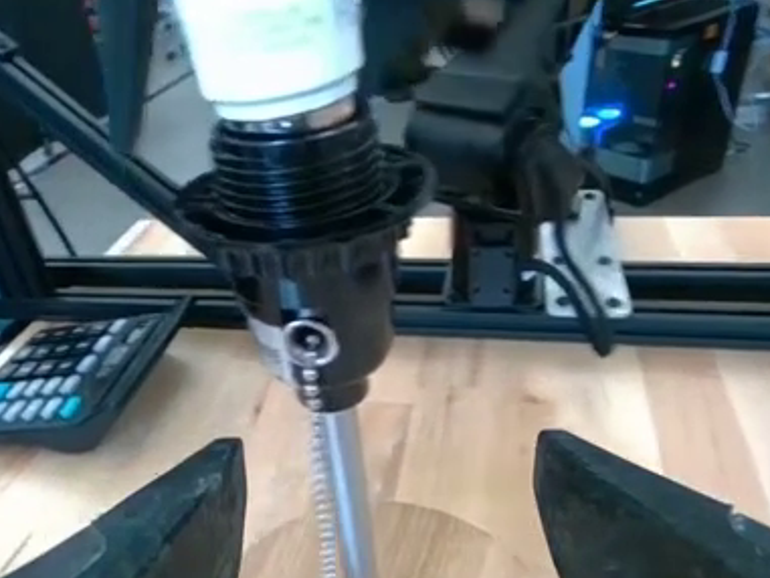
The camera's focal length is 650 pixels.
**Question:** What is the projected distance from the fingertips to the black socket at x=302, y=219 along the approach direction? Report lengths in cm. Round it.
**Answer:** 4 cm.

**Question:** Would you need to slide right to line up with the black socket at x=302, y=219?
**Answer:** No.

